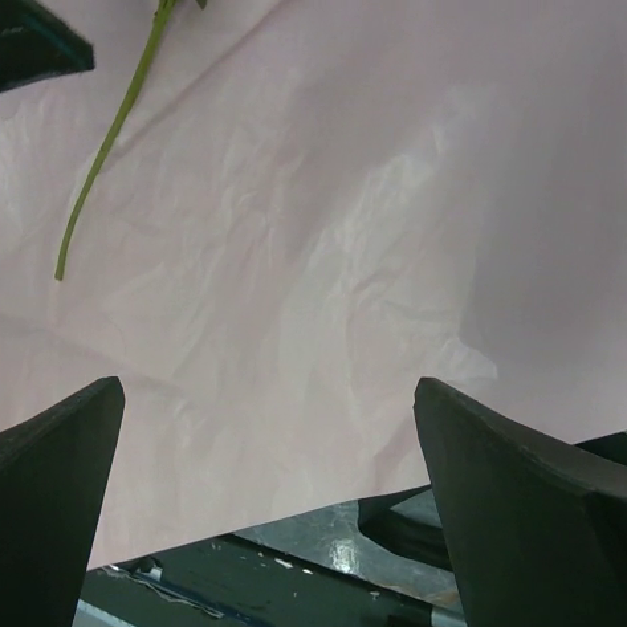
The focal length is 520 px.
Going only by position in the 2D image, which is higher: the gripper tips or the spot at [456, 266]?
The spot at [456, 266]

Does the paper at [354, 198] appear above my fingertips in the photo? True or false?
True

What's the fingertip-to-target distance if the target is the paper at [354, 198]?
Around 152 millimeters

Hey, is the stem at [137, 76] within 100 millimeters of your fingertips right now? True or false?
False

